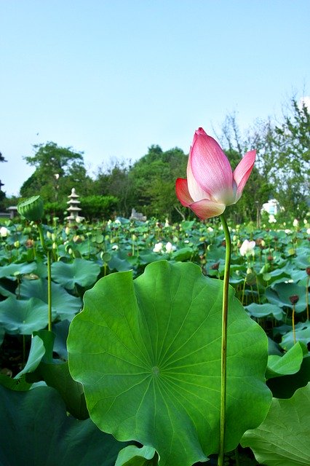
Q: Please tell me whether the point at (x=115, y=279) or the large round lotus leaf near (x=57, y=297) is farther from the camera.
A: the large round lotus leaf near (x=57, y=297)
Q: Say how far the large round lotus leaf near (x=57, y=297) is from the point at (x=206, y=287). Answer in m.
A: 1.08 m
Q: What distance is the point at (x=210, y=203) from the camera at in m?
A: 3.48 m
Q: What is the distance between the point at (x=210, y=203) and the point at (x=71, y=400), measured point to point in m?
A: 1.23 m
Q: What depth does the camera see the point at (x=71, y=400) at in m?
A: 3.62 m
Q: Give me the range from the camera to the point at (x=206, y=287). Answer in m.
A: 3.58 m
